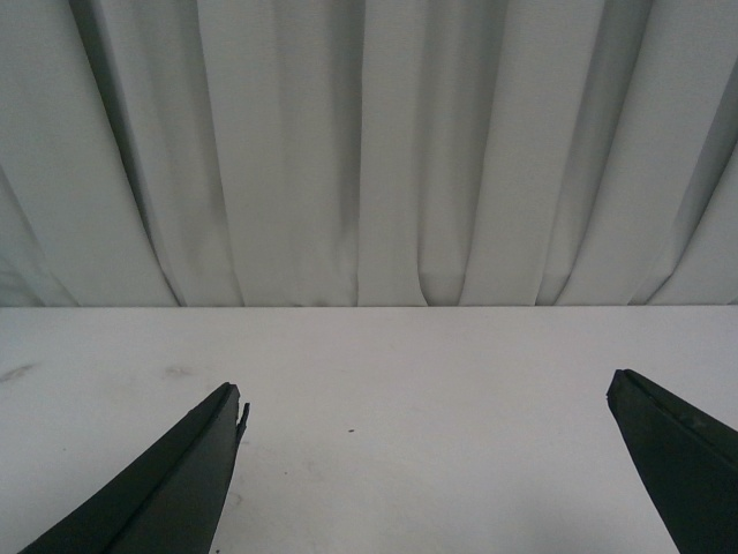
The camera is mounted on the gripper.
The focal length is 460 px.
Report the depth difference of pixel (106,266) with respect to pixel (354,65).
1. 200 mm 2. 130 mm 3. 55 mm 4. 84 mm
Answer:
2
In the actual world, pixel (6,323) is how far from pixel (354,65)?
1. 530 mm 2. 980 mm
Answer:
1
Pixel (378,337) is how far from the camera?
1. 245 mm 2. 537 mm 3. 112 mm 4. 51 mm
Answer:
2
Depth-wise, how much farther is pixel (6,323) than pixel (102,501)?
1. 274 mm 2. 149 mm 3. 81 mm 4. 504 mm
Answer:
4
